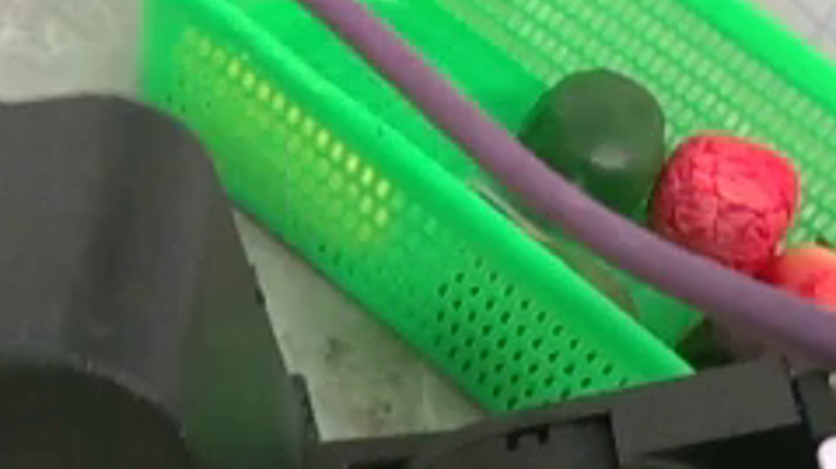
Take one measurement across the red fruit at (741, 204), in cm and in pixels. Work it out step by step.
Physical size ≈ 5.9 cm
Opposite edges: (664, 166), (786, 227)
Apparent size = √((786 − 664)² + (227 − 166)²) = 136 px
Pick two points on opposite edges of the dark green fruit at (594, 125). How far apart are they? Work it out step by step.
Physical size ≈ 6.0 cm
Opposite edges: (548, 93), (660, 171)
Apparent size = √((660 − 548)² + (171 − 93)²) = 136 px
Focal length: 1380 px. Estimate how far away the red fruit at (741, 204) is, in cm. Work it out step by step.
Distance = focal length × physical size ÷ apparent size = 1380 × 5.9 ÷ 136 = 59.9 cm
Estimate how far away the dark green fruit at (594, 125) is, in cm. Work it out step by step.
Distance = focal length × physical size ÷ apparent size = 1380 × 6.0 ÷ 136 = 60.9 cm
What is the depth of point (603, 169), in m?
0.596
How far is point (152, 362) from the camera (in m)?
0.106
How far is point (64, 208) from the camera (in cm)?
11.4
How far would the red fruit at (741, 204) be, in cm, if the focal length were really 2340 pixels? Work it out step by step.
Distance = focal length × physical size ÷ apparent size = 2340 × 5.9 ÷ 136 = 101.5 cm
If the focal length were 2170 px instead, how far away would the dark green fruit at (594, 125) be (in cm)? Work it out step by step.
Distance = focal length × physical size ÷ apparent size = 2170 × 6.0 ÷ 136 = 95.7 cm
